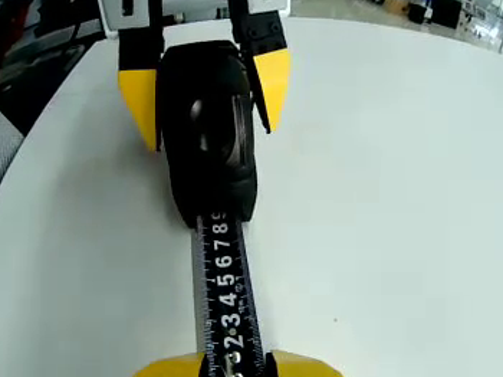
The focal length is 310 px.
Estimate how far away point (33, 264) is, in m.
0.161
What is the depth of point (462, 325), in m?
0.123
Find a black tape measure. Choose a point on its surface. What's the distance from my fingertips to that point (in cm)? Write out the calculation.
Where the fingertips would meet: pixel (238, 351), depth ≈ 12.5 cm
Black tape measure: pixel (236, 360), depth ≈ 11.3 cm
Forward = object depth - fingertip depth = 11.3 - 12.5 = -1.2 cm
Right of the fingertips ≈ -0.1 cm
Down from the fingertips ≈ -0.2 cm
Distance = sqrt(forward^2 + right^2 + down^2) = sqrt((-1.2)^2 + (-0.1)^2 + (-0.2)^2) = 1.2 cm
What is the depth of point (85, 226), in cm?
17.8
